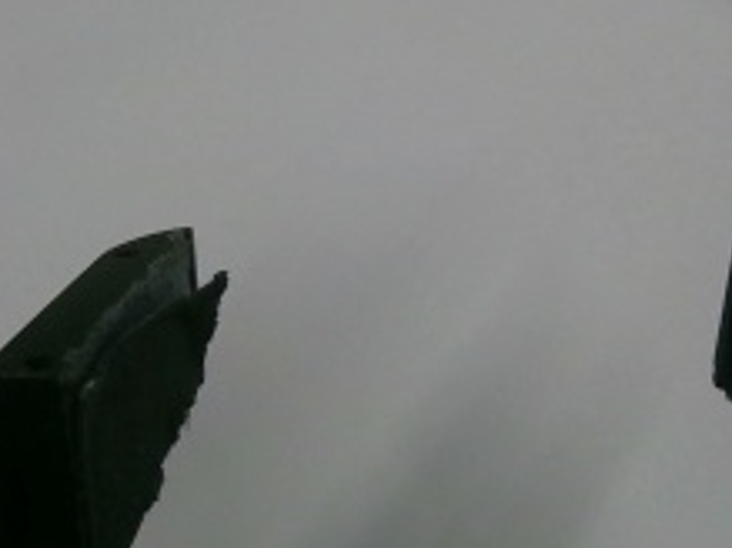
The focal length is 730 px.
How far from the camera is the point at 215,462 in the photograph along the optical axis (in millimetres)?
188

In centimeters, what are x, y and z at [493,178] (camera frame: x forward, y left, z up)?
(23.9, -4.3, 3.2)

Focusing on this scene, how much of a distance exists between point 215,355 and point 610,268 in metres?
0.12

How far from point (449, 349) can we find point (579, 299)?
0.143 feet

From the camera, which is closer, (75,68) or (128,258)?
(128,258)

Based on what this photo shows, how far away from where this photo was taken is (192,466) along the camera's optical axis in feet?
0.61

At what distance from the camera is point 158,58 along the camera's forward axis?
0.875ft

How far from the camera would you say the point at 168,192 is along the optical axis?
23.4 centimetres

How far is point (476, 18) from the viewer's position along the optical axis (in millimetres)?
283

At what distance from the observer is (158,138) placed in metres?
0.25

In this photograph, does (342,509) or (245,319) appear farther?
(245,319)

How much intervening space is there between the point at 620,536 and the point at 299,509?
7.9 centimetres

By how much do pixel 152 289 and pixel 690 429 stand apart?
161 mm

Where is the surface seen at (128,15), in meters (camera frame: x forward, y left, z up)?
(0.280, 0.092, 0.101)

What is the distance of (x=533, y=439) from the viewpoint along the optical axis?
0.632ft

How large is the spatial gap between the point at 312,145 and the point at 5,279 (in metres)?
0.10

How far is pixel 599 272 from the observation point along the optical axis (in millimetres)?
221

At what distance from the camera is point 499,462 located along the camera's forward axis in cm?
18.9

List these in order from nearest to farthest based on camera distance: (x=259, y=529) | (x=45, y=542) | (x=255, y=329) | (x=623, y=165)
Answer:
(x=45, y=542), (x=259, y=529), (x=255, y=329), (x=623, y=165)

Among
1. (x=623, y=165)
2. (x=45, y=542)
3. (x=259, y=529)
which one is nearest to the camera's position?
(x=45, y=542)

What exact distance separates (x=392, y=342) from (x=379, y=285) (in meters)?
0.02

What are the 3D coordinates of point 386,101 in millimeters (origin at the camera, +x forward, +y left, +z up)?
(257, -7, 62)
